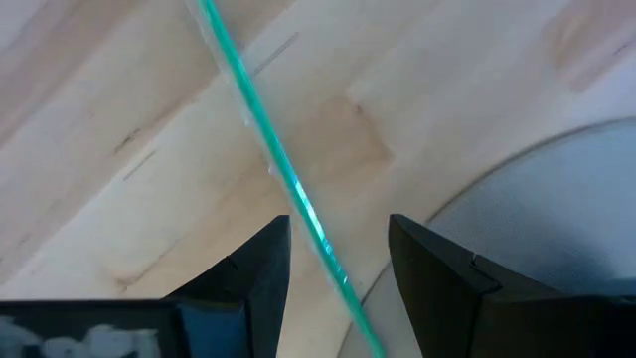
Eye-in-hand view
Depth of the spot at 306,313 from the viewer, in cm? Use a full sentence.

Measured from the camera, the spot at 306,313 is 18.2 cm away.

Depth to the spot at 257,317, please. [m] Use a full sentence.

The distance from the camera to the spot at 257,317 is 0.064 m.

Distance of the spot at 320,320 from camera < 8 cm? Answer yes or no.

No.

